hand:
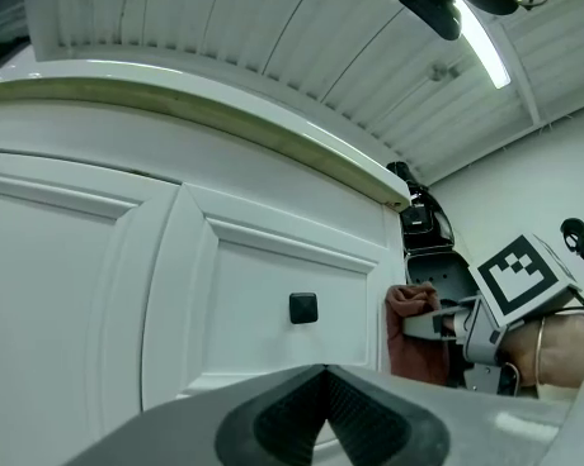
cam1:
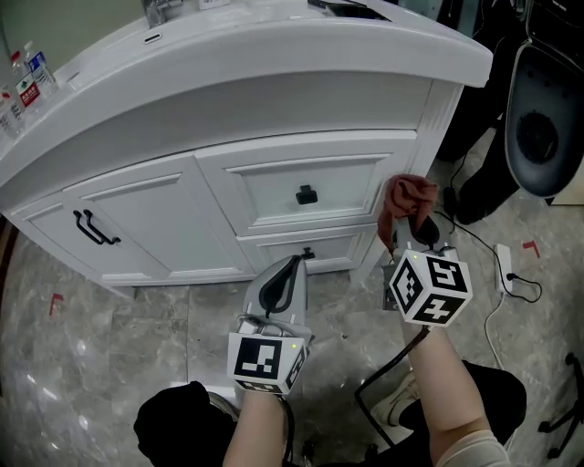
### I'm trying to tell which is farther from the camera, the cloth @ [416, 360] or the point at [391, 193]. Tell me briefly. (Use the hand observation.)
The point at [391, 193], it's more distant.

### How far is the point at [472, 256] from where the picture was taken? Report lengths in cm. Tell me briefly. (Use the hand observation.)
I'd estimate 172.0 cm.

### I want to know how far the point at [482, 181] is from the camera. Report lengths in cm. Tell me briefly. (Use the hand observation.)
Approximately 182.0 cm.

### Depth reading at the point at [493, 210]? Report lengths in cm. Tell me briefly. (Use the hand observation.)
It's about 162.8 cm away.

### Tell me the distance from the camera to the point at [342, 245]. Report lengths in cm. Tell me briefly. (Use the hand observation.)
About 23.9 cm.

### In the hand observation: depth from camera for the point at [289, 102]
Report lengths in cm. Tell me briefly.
201.5 cm.

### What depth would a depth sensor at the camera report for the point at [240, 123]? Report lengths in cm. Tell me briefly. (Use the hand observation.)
23.3 cm or so.

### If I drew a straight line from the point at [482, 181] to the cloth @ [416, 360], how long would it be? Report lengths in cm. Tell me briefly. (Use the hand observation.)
Close to 301.1 cm.

